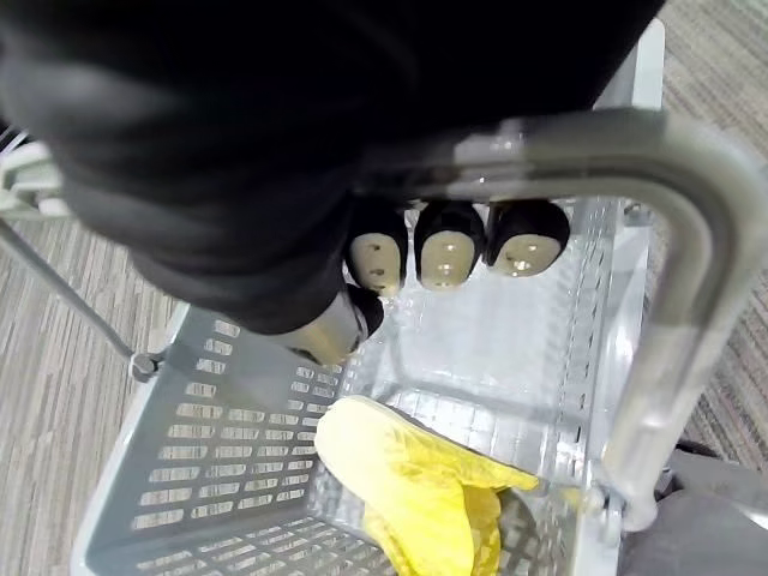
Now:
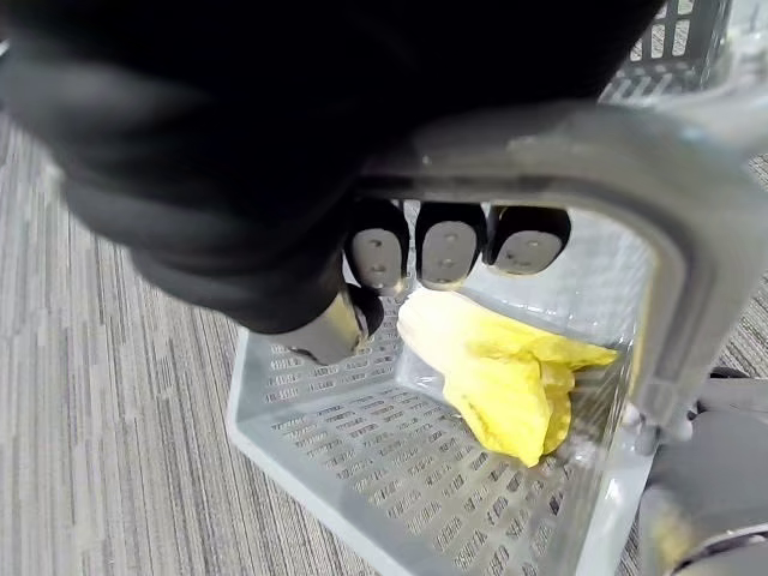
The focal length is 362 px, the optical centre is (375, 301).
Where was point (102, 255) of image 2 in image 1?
hidden
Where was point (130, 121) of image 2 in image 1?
on the gripper
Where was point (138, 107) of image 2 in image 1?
on the gripper
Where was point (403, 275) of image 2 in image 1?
on the gripper
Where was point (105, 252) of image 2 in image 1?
hidden
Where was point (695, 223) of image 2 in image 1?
on the gripper
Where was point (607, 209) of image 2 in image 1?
on the gripper
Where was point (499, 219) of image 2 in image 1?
on the gripper
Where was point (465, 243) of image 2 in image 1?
on the gripper
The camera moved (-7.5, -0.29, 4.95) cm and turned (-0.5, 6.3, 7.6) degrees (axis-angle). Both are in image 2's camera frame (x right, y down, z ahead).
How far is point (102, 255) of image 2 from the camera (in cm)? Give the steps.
Match in image 1: hidden, so can't triangulate
Depth: about 102.8 cm
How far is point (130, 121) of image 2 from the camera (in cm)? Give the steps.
Match in image 1: it moves with the camera, so can't triangulate
Depth: about 4.1 cm
